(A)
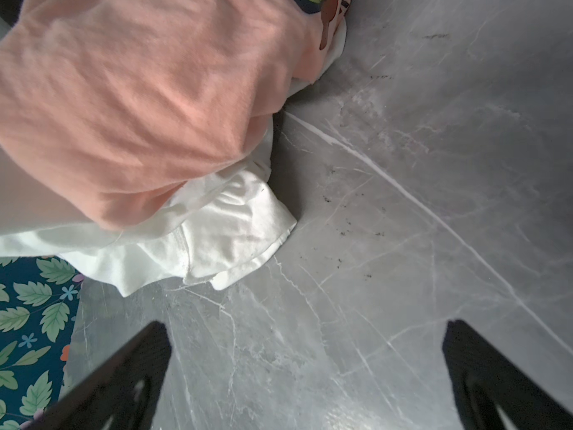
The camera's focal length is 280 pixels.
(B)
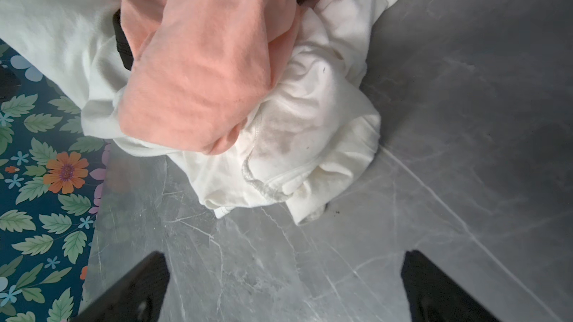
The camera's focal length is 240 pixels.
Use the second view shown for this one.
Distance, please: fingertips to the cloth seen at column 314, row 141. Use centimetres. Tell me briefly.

Distance is 6.1cm.

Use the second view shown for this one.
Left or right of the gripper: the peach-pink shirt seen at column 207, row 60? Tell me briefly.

Pretty sure it's left.

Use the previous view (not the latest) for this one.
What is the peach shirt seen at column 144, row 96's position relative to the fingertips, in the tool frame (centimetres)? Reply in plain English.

To get to the peach shirt seen at column 144, row 96: 7.5cm to the left, 5.8cm up and 7.6cm forward.

